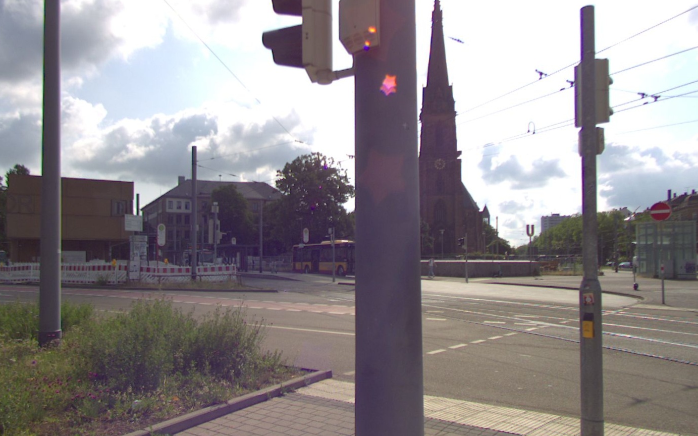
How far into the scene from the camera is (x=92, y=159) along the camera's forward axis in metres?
6.35

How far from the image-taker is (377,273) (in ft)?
123

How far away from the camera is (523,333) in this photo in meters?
10.0

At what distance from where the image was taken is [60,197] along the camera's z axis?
36.0 m

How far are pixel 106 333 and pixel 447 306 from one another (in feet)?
35.0

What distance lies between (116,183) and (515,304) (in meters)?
32.4

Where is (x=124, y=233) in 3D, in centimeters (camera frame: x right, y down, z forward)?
(-1785, 119, 3825)

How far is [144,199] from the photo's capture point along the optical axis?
4261cm

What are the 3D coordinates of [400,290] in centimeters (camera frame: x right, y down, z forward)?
(236, 330, 2363)

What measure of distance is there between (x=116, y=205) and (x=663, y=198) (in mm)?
41483

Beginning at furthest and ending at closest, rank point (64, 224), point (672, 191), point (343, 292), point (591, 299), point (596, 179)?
point (64, 224)
point (343, 292)
point (591, 299)
point (596, 179)
point (672, 191)

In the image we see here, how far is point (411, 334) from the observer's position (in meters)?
9.88

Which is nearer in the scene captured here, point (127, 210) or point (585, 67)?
point (585, 67)

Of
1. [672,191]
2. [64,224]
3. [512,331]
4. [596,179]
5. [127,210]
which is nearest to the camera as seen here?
[672,191]

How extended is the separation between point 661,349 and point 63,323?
30.5 ft

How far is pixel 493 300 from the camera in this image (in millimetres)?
18367

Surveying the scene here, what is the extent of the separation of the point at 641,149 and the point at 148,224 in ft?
76.7

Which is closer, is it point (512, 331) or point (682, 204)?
point (682, 204)

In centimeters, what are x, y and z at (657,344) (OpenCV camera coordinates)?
(509, 206, 891)

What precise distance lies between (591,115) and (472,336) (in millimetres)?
8547

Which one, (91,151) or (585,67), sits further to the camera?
(91,151)

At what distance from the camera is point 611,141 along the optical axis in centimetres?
168

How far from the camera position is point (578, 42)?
1860 mm
